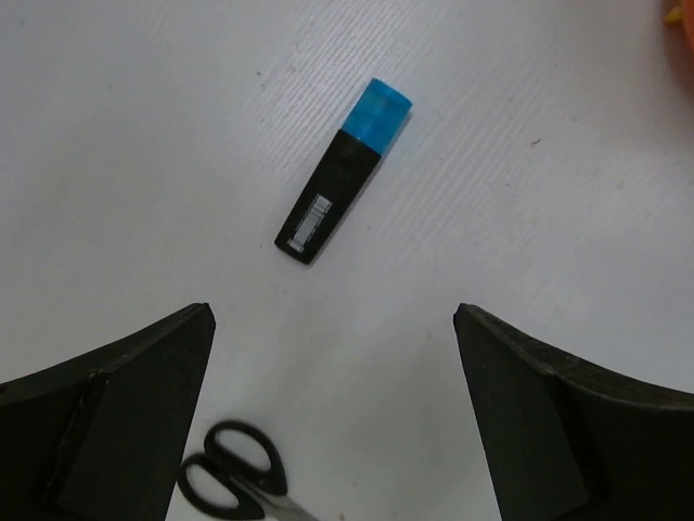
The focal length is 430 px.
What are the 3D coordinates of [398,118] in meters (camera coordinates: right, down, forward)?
(0.025, -0.076, 0.219)

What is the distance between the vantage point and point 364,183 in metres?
0.237

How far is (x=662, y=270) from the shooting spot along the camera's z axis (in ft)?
0.772

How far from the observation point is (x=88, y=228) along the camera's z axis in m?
0.247

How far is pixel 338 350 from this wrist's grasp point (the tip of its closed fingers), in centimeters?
10.5

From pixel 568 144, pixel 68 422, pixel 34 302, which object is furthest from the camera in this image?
pixel 34 302

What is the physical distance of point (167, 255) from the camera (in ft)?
0.810

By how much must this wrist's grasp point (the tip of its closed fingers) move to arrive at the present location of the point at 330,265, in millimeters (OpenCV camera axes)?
(-5, -17, 94)

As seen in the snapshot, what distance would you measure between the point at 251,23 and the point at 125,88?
0.080 m

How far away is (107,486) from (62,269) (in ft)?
0.683

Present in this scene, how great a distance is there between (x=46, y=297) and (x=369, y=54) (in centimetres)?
23.7

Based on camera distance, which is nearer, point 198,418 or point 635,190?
point 635,190

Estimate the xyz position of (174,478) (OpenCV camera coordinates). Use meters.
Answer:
(-0.050, 0.060, 0.120)

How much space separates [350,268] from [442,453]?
0.410 feet

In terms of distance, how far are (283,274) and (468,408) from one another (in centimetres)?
13.5

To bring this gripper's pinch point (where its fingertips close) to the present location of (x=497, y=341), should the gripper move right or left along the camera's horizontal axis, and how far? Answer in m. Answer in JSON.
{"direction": "right", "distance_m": 0.045}

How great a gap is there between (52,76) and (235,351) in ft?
0.614

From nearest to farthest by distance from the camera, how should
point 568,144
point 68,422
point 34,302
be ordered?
point 68,422, point 568,144, point 34,302

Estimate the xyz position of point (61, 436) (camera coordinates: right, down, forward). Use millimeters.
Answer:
(-50, 30, 73)

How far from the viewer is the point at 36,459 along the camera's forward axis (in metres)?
0.068

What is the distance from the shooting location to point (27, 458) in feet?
0.217

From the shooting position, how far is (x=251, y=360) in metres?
0.253

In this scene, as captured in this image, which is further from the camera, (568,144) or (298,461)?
(298,461)

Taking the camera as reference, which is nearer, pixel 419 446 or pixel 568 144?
pixel 568 144

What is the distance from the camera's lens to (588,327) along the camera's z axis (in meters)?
0.241

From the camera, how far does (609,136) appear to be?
228mm

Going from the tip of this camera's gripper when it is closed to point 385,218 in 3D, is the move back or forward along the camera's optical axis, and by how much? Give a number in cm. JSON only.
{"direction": "forward", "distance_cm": 8.9}
